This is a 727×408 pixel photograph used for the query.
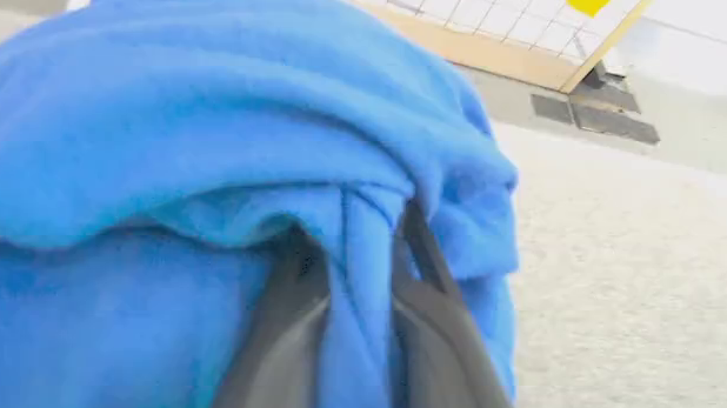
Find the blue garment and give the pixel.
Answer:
[175, 94]

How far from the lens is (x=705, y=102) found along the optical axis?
1115mm

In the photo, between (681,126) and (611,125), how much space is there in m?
0.173

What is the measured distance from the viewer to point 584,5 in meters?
0.819

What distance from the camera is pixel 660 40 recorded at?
1.151m

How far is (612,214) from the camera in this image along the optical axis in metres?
0.342

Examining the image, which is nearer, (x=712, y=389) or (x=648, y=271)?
(x=712, y=389)

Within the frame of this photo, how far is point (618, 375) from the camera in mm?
277

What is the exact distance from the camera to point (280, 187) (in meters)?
0.090

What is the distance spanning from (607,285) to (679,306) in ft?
0.147

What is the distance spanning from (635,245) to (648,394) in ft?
0.291

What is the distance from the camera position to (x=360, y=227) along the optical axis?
88 mm

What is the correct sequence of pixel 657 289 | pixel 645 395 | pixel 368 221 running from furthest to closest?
pixel 657 289, pixel 645 395, pixel 368 221

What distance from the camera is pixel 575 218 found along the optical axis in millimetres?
330

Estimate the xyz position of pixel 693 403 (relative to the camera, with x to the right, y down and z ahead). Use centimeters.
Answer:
(15.7, 9.5, 28.4)

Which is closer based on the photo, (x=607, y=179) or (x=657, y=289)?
(x=657, y=289)

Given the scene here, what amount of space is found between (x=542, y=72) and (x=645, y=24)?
349 millimetres

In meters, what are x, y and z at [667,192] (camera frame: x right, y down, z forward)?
(0.193, -0.008, 0.374)
